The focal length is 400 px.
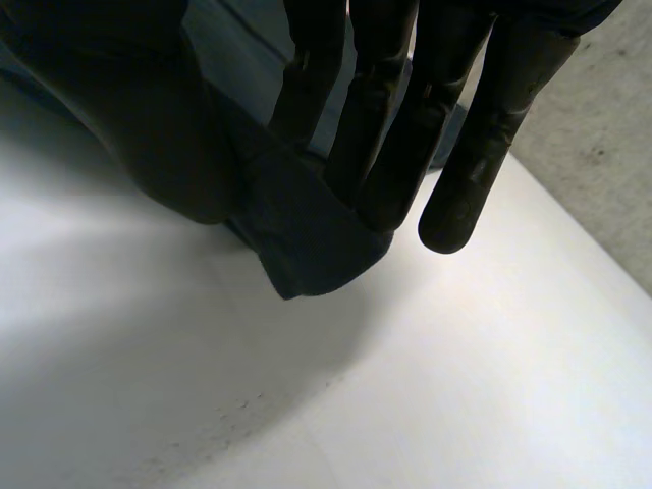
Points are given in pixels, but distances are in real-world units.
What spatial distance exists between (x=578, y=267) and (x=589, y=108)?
8.69 inches

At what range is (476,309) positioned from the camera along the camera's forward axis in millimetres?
298

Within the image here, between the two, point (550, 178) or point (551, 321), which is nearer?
point (551, 321)

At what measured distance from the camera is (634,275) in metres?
0.505

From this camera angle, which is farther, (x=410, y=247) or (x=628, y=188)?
(x=628, y=188)

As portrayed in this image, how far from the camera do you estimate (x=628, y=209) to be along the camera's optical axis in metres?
0.502

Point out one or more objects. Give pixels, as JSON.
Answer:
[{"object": "shorts", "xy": [307, 246]}]

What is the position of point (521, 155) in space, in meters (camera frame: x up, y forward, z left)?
(0.123, 0.571, -0.284)

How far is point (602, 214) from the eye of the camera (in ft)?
1.705

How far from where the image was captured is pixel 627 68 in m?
0.481

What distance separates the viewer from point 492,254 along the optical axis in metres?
0.361

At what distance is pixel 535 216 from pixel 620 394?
0.214 meters

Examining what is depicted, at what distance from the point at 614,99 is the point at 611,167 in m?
0.084

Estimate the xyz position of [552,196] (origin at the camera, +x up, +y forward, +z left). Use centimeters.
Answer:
(6.2, 55.3, -31.9)

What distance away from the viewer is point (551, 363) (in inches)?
11.93

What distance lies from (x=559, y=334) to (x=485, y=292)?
8.0 centimetres

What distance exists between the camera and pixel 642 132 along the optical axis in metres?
0.481
